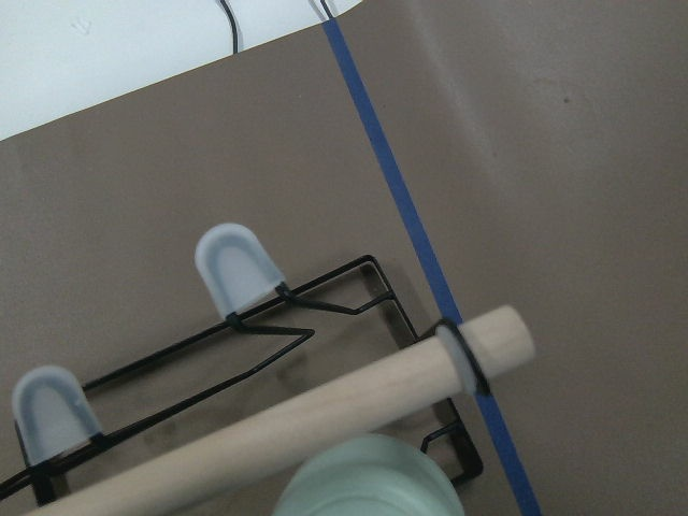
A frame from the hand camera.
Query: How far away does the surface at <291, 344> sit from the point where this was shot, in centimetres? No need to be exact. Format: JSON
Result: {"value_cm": 29}
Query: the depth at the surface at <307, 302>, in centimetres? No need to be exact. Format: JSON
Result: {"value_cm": 30}
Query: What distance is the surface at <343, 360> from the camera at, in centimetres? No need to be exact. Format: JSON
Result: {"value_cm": 29}
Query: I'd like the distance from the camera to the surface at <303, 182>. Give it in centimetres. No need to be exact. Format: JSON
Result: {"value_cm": 32}
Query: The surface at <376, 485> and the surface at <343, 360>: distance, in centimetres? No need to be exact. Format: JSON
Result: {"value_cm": 16}
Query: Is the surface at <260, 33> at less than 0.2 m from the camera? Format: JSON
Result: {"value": false}
